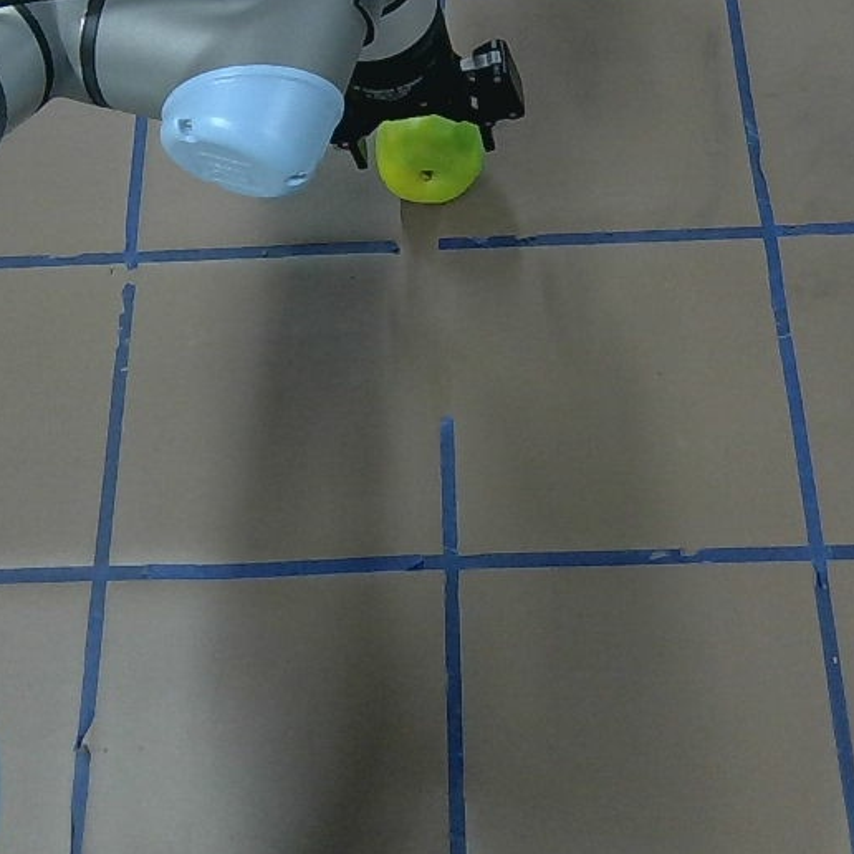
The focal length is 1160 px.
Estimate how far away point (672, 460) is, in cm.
80.6
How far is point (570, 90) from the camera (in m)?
0.936
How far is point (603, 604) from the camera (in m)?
0.769
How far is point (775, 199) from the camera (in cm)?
88.3
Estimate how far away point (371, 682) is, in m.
0.755
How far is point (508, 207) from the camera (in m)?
0.893
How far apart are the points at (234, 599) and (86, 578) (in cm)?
10.5
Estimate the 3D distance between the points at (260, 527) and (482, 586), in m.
0.158
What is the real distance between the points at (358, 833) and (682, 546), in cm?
27.7
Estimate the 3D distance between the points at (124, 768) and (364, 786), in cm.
15.5
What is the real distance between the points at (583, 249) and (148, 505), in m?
0.369
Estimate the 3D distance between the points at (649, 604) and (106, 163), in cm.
53.5
